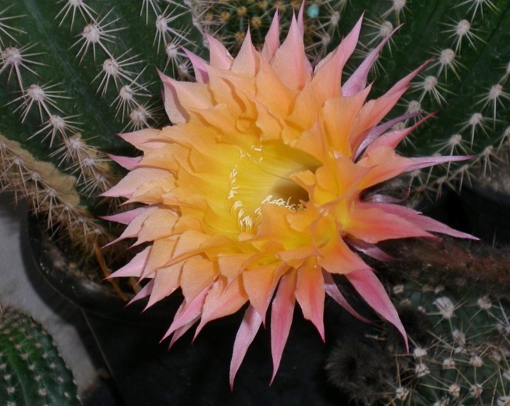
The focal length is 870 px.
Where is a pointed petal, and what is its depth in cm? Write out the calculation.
Position in the image: (282, 317)
Opposite edges: (271, 382), (290, 271)
Span in pixels = sqrt((290 - 271)^2 + (382 - 271)^2) = 113 px
Actual span ≈ 3.0 cm
Depth = focal length * actual span / span in pixels = 870 * 3.0 / 113 = 23.1 cm
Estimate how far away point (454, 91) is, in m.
0.303
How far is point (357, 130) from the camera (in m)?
0.231
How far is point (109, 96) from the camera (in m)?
0.297
